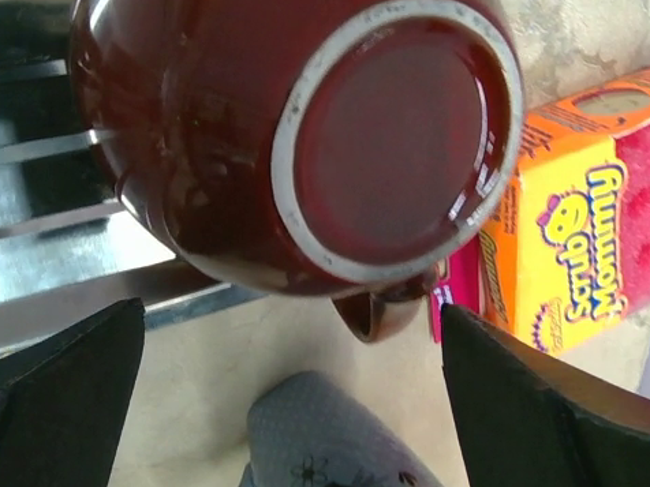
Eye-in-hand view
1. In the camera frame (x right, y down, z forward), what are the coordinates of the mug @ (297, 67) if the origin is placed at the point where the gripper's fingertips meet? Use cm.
(0.5, -5.1, -6.3)
